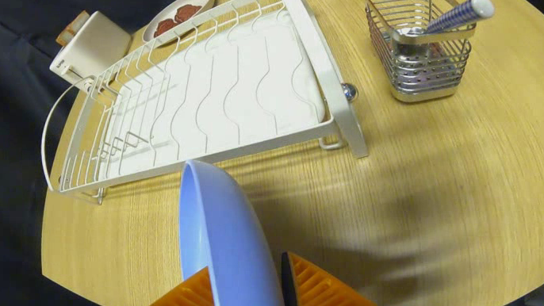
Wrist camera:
Which is at a greater distance from the camera, the wooden table at (457,189) or the light blue plate at (228,252)?
The more distant is the wooden table.

How far off is the white box at (91,50) from whoever took this picture? Report lengths in millimeters. A rough figure will do.
It's about 436mm away.

Seen from the camera, which is farther off, the spot at pixel (127,147) or the spot at pixel (441,222)?
The more distant is the spot at pixel (127,147).

Which of the two, the spot at pixel (423,190) or the spot at pixel (153,46), is further from the camera?
I think the spot at pixel (153,46).

Distance between the white box at (91,50) and the wooden table at (457,189) please
Report lengths in millimeters. A rough figure will do.
It's about 682mm.

Which is nearer to us in this shot, the spot at pixel (143,90) or the spot at pixel (431,51)?
The spot at pixel (431,51) sits closer.

Distance between the light blue plate at (228,252) and the spot at pixel (423,190) please
Report lengths in millimeters. A rough figure will do.
About 166mm.

Let me check the distance from the spot at pixel (153,46) to the spot at pixel (41,92). Report lengths in millimeters. A rough figure will do.
It's about 784mm.

